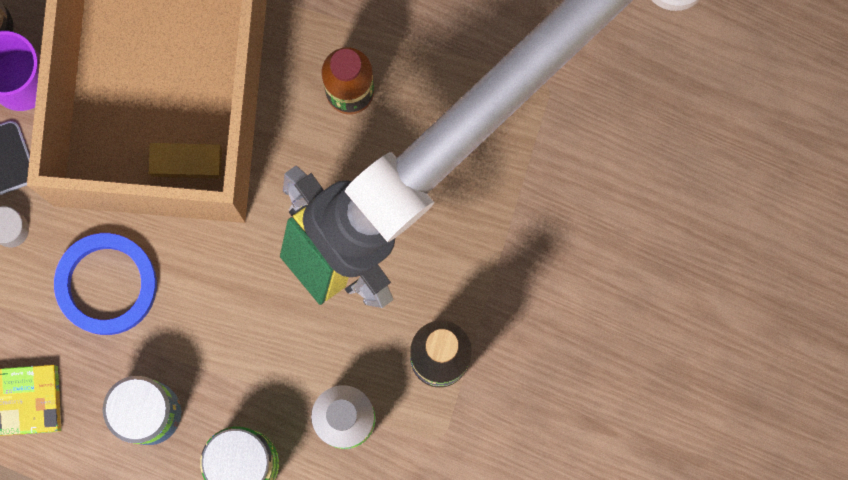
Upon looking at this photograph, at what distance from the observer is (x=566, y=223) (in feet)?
8.037

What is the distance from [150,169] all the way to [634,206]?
0.502 m

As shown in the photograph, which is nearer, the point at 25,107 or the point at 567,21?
the point at 567,21

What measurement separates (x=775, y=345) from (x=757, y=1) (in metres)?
0.362

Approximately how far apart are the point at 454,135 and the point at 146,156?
550mm

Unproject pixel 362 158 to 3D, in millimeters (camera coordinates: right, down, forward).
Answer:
(-64, -85, 2455)

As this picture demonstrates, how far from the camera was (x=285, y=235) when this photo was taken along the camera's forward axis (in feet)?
7.432

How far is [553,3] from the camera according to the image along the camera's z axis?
8.116 ft

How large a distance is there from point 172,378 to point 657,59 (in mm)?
605

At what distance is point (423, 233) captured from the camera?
244.8 centimetres

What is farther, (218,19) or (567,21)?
(218,19)

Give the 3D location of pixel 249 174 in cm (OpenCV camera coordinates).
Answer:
(-18.1, -6.8, 244.8)

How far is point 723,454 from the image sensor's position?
2425 mm

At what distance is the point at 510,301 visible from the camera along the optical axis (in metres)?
2.441

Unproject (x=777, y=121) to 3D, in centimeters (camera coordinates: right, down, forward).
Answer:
(36.9, -12.4, 246.2)

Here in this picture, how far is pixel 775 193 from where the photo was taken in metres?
2.454

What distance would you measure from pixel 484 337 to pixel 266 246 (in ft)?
0.804

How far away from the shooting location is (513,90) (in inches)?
78.79

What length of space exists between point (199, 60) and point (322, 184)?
183mm

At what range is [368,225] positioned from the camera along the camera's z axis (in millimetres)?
2052
